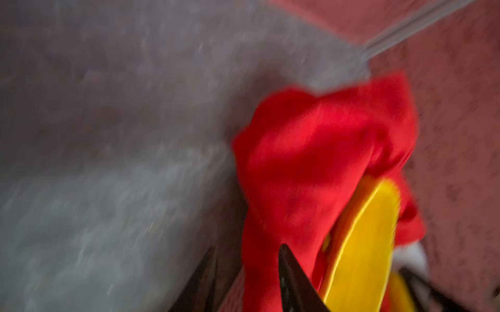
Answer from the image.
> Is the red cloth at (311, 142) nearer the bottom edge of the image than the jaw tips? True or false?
False
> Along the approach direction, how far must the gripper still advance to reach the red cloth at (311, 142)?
About 4 inches
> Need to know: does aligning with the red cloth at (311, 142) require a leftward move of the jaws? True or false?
False
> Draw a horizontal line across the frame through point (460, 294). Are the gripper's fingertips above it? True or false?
True
